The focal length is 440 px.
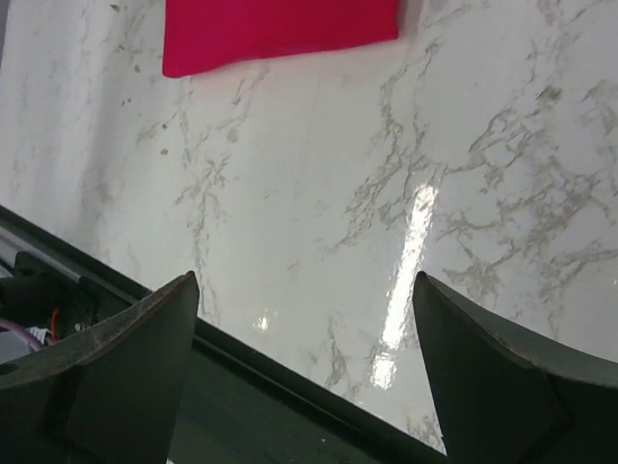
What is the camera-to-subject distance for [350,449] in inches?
12.47

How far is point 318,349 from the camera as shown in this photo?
0.335 m

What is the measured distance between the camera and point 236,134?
38.2 cm

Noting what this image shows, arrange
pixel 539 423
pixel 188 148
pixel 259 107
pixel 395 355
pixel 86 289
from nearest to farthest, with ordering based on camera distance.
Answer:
pixel 539 423, pixel 395 355, pixel 259 107, pixel 188 148, pixel 86 289

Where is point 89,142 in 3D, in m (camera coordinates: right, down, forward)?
(-0.258, -0.105, 0.514)

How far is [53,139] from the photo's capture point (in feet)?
1.842

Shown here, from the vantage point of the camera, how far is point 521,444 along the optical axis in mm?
75

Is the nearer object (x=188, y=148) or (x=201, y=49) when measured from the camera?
(x=201, y=49)

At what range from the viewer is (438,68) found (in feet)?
0.927

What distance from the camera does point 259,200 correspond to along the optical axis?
0.367 m

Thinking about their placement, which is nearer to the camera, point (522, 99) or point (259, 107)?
point (522, 99)

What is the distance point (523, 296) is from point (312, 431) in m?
0.184

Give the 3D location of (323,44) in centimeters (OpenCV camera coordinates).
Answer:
(1.0, -13.9, 32.3)

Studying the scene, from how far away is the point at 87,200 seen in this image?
517mm

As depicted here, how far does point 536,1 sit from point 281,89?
18.7cm

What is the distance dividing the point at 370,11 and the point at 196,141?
7.69 inches

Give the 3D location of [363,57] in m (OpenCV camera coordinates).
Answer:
(0.039, -0.125, 0.313)

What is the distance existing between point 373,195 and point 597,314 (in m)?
0.149

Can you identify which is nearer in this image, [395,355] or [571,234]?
[571,234]

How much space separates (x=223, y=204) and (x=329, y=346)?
15.4 cm

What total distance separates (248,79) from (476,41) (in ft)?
0.618

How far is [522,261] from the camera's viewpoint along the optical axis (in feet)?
0.837

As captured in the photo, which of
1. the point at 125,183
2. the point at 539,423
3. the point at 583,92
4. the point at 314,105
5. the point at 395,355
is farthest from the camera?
the point at 125,183
